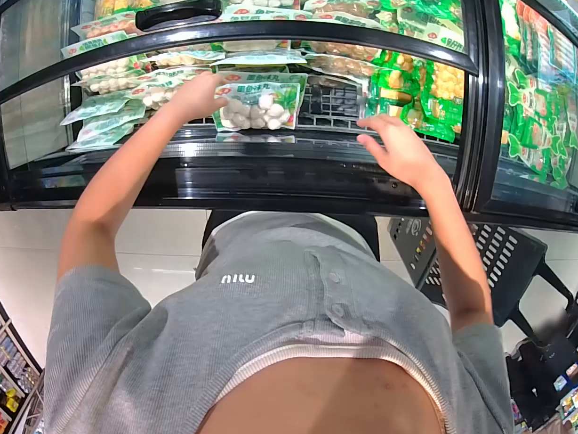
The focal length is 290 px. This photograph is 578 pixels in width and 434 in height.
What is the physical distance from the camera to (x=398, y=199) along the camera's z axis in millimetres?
423

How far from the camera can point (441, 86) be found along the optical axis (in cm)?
59.7

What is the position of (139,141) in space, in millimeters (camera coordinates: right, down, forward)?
(-185, -100, 322)

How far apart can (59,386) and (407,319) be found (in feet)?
0.841

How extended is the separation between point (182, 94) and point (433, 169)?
358 mm

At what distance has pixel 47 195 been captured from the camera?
3.903ft

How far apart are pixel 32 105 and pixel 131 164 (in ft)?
2.185

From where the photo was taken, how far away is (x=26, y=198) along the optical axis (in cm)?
102.4

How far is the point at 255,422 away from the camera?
5.09 inches

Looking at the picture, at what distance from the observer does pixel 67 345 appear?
0.144 metres

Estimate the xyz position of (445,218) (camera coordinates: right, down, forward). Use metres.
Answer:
(0.200, -0.003, 0.331)

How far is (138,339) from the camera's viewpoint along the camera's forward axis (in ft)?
0.527

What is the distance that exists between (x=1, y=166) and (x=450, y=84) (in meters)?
1.043

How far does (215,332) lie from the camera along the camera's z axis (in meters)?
0.173

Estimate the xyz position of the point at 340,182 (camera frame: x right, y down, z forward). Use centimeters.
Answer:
(7.4, -5.0, 41.1)

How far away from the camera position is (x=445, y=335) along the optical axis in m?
0.201
